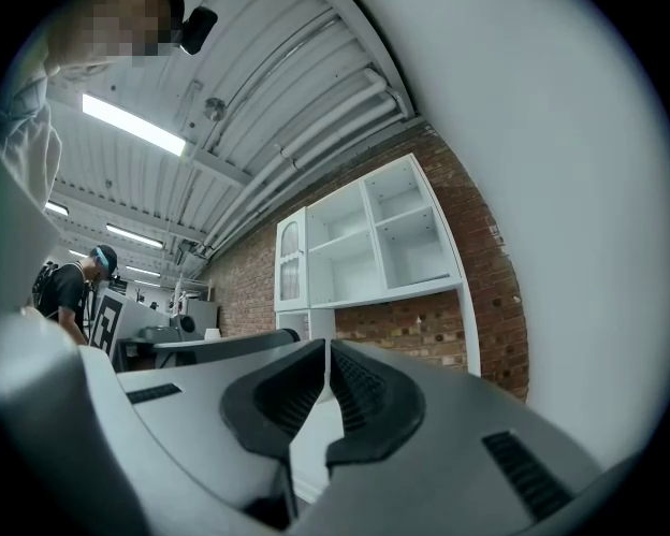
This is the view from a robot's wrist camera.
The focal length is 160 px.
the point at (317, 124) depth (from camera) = 98.5 cm
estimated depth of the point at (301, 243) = 96.5 cm
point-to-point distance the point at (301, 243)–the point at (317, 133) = 92.8 cm
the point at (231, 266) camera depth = 246.8 cm
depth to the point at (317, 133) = 106.3 cm
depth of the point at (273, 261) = 170.9 cm
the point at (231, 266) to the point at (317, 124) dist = 245.6 cm
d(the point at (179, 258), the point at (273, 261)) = 351.4 cm
